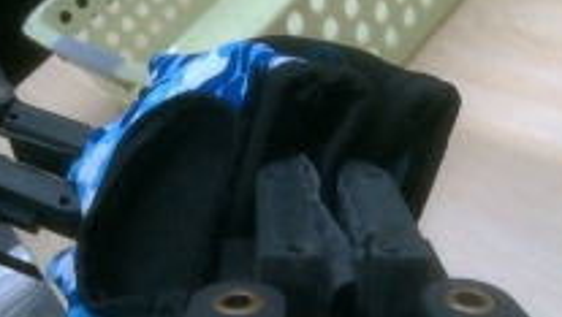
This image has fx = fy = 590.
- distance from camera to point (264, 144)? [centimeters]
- Its depth is about 9.8 cm.
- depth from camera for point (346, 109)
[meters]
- 0.101 m.
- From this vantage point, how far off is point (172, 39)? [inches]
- Somewhere near 16.9 in.
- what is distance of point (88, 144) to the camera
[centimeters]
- Around 17.6 cm.
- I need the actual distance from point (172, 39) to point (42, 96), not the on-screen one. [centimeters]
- ~13.2 cm
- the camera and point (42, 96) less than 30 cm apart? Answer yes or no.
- no
